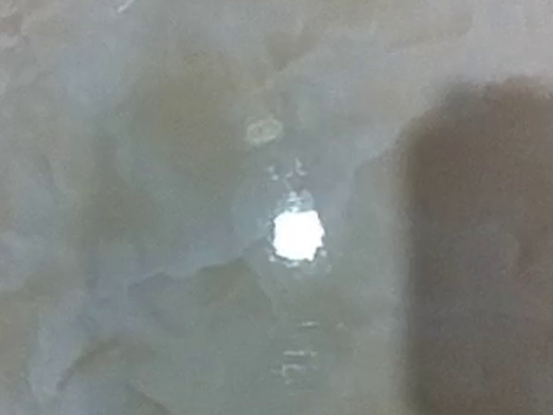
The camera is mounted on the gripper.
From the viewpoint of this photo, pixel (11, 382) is 109 millimetres away.
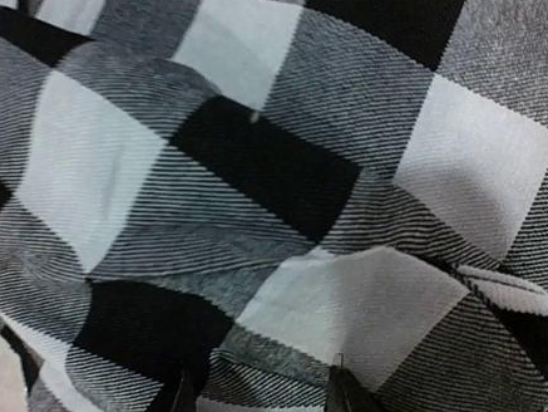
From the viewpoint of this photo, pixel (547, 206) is 93 millimetres away.
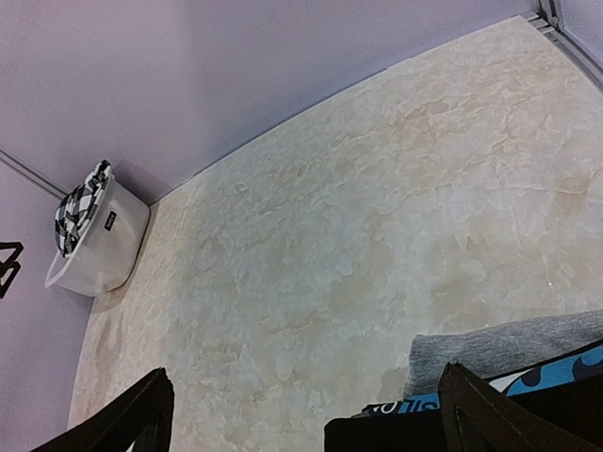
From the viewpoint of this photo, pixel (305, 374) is 282 millimetres away.
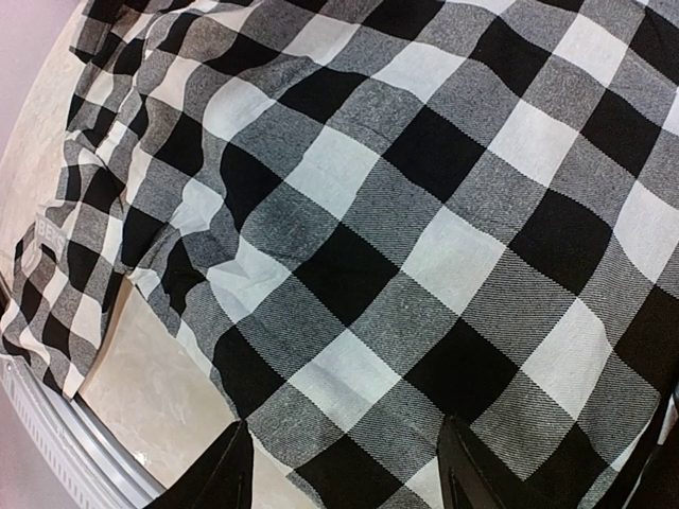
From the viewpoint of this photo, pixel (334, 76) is 199 millimetres away.
